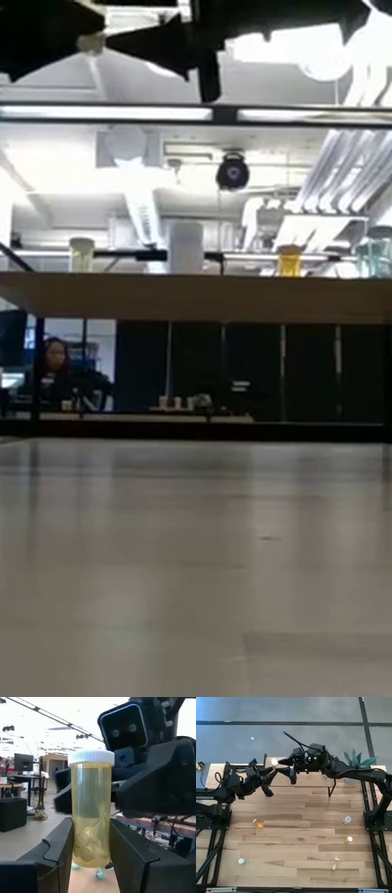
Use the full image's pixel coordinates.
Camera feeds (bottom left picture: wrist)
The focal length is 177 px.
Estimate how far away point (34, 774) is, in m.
4.599
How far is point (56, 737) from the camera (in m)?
5.411
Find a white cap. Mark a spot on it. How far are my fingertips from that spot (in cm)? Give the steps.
Where the fingertips would meet: at (93, 827), depth ≈ 11.0 cm
White cap: at (91, 757), depth ≈ 9.3 cm
Forward = object depth - fingertip depth = 9.3 - 11.0 = -1.7 cm
Right of the fingertips ≈ -0.3 cm
Down from the fingertips ≈ -3.9 cm
Total distance = √(forward² + right² + down²) = √((-1.7)² + (-0.3)² + (-3.9)²) = 4.3 cm
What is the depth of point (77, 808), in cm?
9.8
